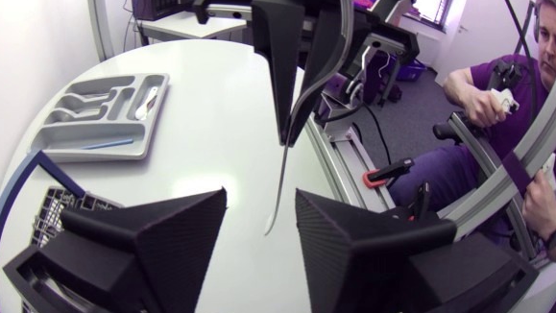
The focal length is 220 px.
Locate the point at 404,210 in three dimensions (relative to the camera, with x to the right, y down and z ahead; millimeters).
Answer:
(202, 91, 299)

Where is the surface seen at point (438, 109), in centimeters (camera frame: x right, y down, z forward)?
(194.0, -50.9, 205.9)

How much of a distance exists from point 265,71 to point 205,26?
1.742 ft

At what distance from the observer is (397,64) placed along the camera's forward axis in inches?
61.91

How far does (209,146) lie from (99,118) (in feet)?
1.007

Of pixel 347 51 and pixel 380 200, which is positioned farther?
pixel 380 200

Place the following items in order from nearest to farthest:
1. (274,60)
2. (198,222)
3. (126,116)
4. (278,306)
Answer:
1. (198,222)
2. (274,60)
3. (278,306)
4. (126,116)

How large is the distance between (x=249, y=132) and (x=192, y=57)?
407 millimetres

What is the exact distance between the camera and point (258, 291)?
25.3 cm

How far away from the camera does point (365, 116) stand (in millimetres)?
1756

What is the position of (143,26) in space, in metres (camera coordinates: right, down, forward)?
(-0.779, -0.736, 0.912)

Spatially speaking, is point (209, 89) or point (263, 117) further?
point (209, 89)

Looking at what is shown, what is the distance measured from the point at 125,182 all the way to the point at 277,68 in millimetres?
364

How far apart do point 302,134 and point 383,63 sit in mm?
1464

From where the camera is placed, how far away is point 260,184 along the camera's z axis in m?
0.363

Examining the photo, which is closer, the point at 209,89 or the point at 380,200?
the point at 380,200

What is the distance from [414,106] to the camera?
1.994 metres

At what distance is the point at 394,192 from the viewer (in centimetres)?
56.3

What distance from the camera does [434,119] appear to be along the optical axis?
1.898 metres

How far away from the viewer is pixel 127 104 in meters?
0.433

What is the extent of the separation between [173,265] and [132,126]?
1.368ft

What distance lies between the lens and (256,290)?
0.833 feet

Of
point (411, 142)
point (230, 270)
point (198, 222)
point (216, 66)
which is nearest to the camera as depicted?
point (198, 222)
